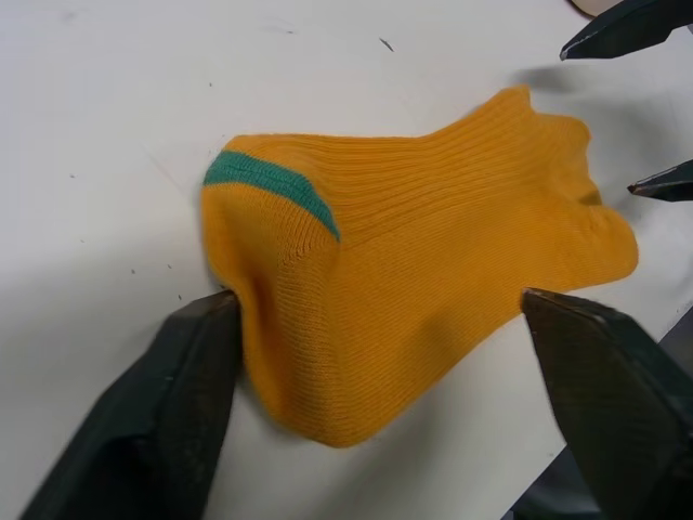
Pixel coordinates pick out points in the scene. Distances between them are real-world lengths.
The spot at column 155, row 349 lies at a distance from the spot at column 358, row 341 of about 2 in.
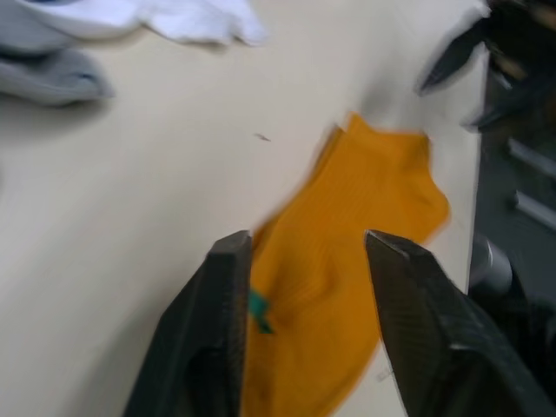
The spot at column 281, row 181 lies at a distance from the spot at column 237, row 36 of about 5 in.
